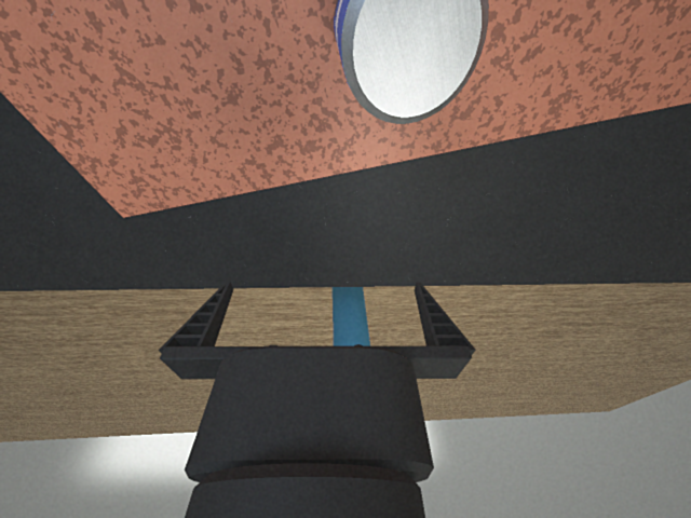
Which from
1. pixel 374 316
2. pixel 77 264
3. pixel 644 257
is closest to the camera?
pixel 77 264

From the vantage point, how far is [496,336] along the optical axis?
2.143 m

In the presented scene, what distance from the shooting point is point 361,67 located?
0.316 ft

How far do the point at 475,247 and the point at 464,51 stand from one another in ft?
0.984

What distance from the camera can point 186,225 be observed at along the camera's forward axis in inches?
11.98

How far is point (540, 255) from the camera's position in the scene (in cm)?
37.4

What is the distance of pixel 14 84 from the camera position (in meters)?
0.202

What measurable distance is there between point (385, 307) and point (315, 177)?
157.5cm

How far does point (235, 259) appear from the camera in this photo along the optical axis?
0.348m

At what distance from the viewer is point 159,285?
0.375 m

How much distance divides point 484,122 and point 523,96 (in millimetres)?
34

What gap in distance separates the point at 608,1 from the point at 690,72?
113 millimetres

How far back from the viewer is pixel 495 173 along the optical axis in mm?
279

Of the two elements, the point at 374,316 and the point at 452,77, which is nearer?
the point at 452,77

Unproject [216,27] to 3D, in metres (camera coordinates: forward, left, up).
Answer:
(0.185, 0.091, 0.164)

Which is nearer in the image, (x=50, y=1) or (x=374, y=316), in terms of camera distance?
(x=50, y=1)

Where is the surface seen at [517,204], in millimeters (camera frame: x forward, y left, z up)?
(309, -204, 65)
